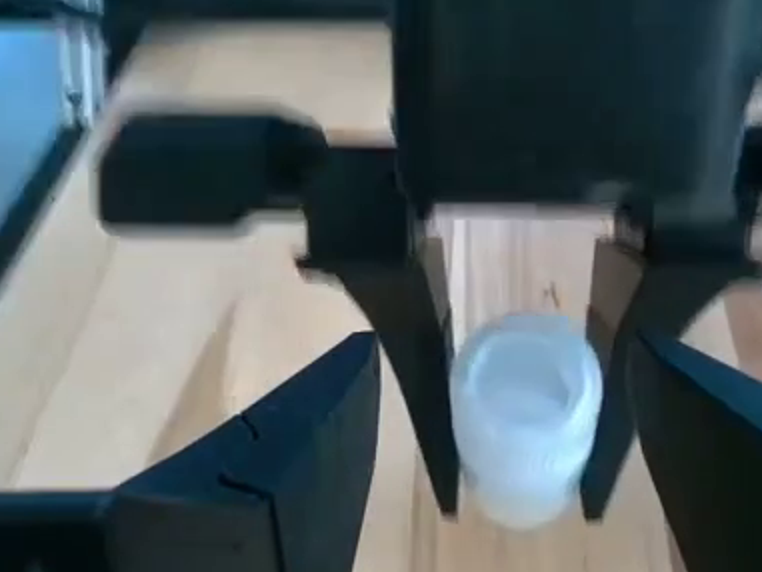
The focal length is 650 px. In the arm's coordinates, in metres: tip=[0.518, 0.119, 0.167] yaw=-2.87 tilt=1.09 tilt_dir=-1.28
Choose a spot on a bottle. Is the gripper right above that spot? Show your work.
Bottle: pixel (525, 415)
Spot straight below the gripper: (509, 434)
Gap right in the picture ≈ 0.003 m
Gap up in the picture ≈ 0.004 m
Picture right, in the arm's axes = (cos(yaw), sin(yaw)) = (cos(-2.87), sin(-2.87)) = (-0.963, -0.268)
Picture up, in the arm's axes = (-sin(yaw), cos(yaw)) = (0.268, -0.963)
Move = gap right × picture right + gap up × picture up = 0.003 × (-0.963, -0.268) + 0.004 × (0.268, -0.963) = (-0.002, -0.005) m
New position = tip + move = (0.518, 0.119) + (-0.002, -0.005) = (0.516, 0.114) m
Distance to move = √((-0.002)² + (-0.005)²) = 0.005 m
Lined up (within 0.02 m)? 0.005 < 0.02, so yes
